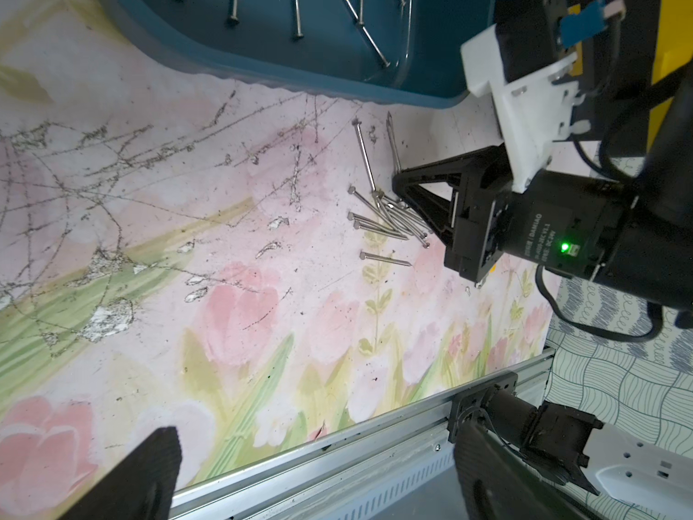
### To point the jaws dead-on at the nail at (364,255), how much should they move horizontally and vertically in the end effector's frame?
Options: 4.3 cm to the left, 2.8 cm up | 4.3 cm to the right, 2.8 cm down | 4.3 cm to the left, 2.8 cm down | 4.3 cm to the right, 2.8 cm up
4.3 cm to the right, 2.8 cm down

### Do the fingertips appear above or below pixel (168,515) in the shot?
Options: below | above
above

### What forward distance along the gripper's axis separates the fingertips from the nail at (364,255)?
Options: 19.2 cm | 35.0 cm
19.2 cm

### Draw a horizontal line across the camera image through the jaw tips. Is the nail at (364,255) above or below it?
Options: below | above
above

